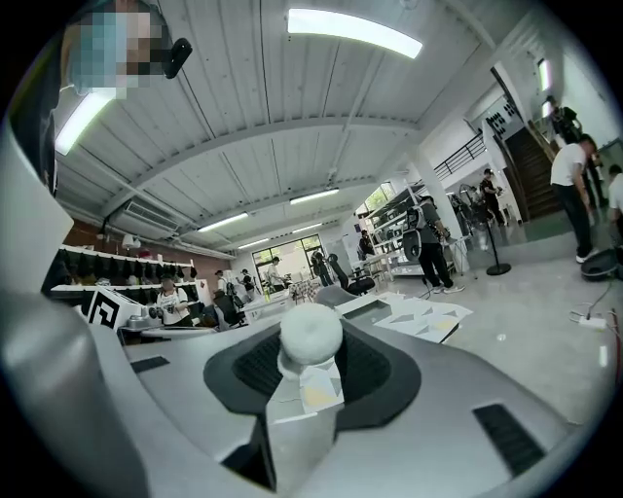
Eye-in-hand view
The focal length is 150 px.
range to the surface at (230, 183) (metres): 2.46
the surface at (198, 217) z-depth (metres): 3.04
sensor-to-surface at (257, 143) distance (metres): 1.85
